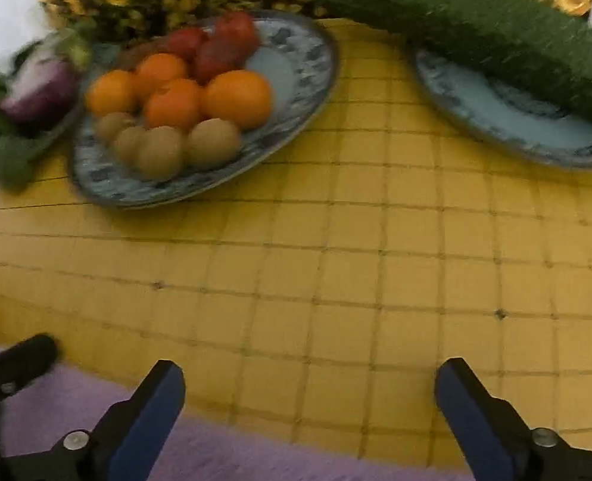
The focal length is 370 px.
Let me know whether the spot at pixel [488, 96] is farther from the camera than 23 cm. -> no
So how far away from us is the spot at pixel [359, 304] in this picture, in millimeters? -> 133 mm
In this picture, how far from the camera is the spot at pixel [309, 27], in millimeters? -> 206 mm
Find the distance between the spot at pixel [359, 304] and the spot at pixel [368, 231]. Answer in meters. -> 0.031 m
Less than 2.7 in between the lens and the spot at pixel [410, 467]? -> no
